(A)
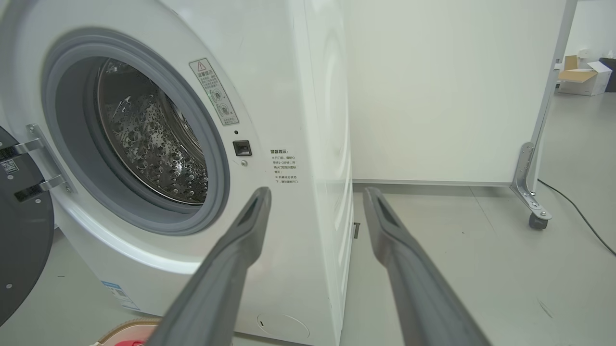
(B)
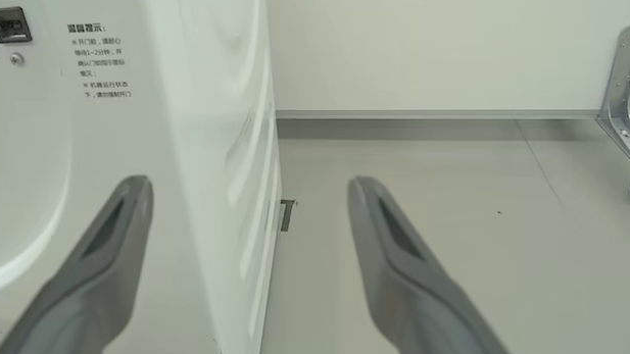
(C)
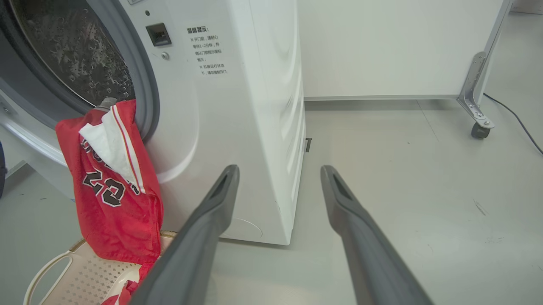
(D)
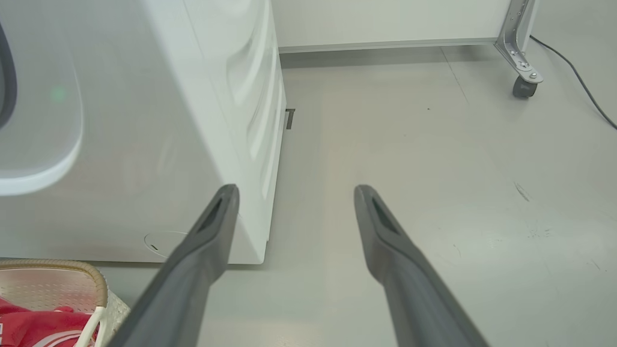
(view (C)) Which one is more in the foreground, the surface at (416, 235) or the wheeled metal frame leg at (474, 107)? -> The surface at (416, 235) is nearer.
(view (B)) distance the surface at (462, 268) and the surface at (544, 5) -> ~18.8 in
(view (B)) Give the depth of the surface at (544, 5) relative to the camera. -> That's 36.6 in.
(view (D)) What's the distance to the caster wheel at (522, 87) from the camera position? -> It's about 30.8 in away.
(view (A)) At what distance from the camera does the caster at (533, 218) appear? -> Estimated at 29.8 in.
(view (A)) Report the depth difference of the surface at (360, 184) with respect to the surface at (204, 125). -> I'd say 29.9 in.
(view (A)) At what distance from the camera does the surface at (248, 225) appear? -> 3.5 in.
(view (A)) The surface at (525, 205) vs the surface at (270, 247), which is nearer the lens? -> The surface at (270, 247).
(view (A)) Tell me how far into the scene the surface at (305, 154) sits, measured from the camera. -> Its depth is about 11.3 in.
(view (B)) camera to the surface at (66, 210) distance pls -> 13.5 in, roughly.
